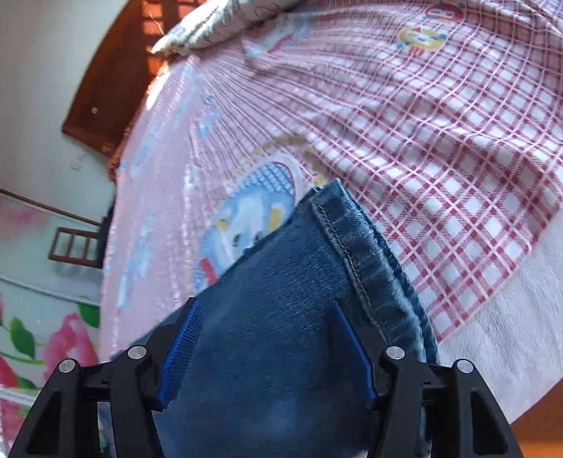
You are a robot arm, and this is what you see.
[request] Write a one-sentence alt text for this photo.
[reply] A two-fingered black gripper with blue pads reaches toward a piece of dark blue denim lying on a patterned bed sheet.
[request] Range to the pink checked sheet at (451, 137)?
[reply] Around 107 millimetres.
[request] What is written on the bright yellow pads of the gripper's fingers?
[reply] The gripper's pads are blue rather than yellow, and no writing can be seen on them.
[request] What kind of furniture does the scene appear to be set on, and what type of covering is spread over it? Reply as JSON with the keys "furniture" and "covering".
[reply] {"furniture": "bed", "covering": "printed sheet"}
